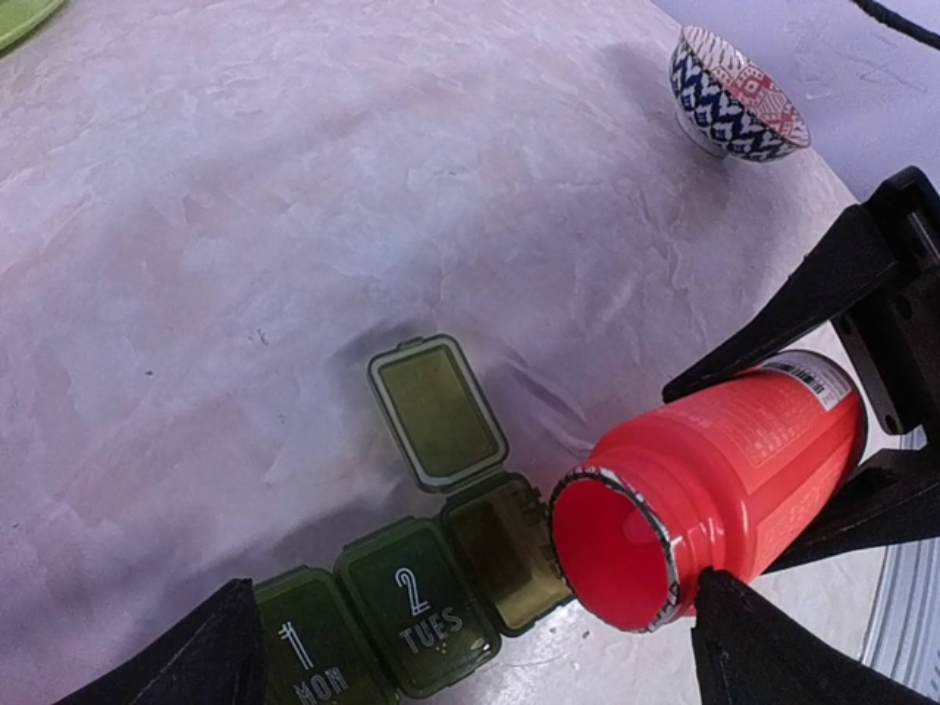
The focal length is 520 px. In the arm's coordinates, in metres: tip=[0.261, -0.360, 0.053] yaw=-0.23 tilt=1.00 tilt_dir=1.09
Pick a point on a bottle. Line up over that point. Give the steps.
Bottle: at (716, 478)
Spot straight below the gripper: (444, 610)
Error right in the image ≈ 0.042 m
Error up in the image ≈ 0.022 m
Image right, in the arm's axes = (cos(yaw), sin(yaw)) = (cos(-0.23), sin(-0.23)) = (0.974, -0.228)
Image up, in the arm's axes = (-sin(yaw), cos(yaw)) = (0.228, 0.974)
Move = error right * image right + error up * image up = 0.042 * (0.974, -0.228) + 0.022 * (0.228, 0.974) = (0.046, 0.012) m
New position = tip + move = (0.261, -0.360) + (0.046, 0.012) = (0.307, -0.348) m
Length of the move = sqrt(0.046^2 + 0.012^2) = 0.048 m
Lined up before moving (within 0.02 m)? 0.048 >= 0.02, so no
